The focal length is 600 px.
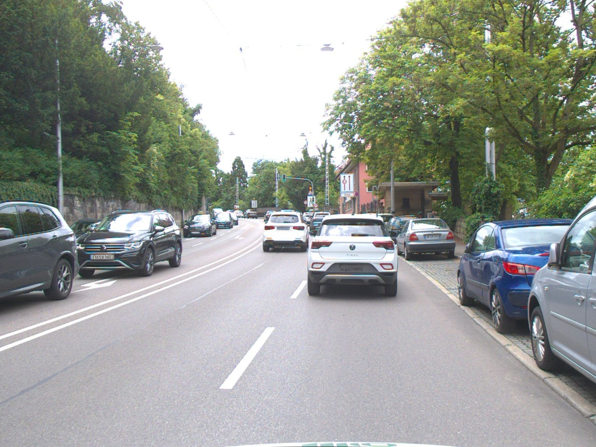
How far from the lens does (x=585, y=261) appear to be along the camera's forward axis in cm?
479

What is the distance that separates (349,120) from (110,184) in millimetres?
12834

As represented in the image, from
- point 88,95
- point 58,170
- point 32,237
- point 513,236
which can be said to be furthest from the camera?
point 88,95

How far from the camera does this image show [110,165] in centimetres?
3104

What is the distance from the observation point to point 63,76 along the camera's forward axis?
25353 mm

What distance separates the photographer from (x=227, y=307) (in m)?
10.3

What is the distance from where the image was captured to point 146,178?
38.0 metres

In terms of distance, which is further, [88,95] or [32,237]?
[88,95]

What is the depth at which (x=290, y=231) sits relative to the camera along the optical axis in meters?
24.4

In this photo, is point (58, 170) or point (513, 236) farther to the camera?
point (58, 170)

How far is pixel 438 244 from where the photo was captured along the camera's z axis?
66.0 ft

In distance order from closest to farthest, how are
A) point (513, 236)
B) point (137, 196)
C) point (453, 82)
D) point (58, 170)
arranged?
point (513, 236), point (453, 82), point (58, 170), point (137, 196)

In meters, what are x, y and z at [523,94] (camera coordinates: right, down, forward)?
(7.09, -3.89, 18.71)

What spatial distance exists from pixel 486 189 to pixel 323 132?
10.6 m

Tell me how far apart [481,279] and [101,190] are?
976 inches

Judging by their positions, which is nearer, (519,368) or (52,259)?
(519,368)

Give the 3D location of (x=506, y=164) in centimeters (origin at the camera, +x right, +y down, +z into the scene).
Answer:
(1192, -324, 3398)

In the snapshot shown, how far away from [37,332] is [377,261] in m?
5.58

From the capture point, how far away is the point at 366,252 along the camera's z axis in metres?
10.8

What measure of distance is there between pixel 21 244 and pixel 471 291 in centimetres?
745

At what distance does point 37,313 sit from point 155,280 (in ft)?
15.7

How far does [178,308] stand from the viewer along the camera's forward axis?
32.9 ft

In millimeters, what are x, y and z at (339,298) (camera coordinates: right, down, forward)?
(768, 1332, 11215)
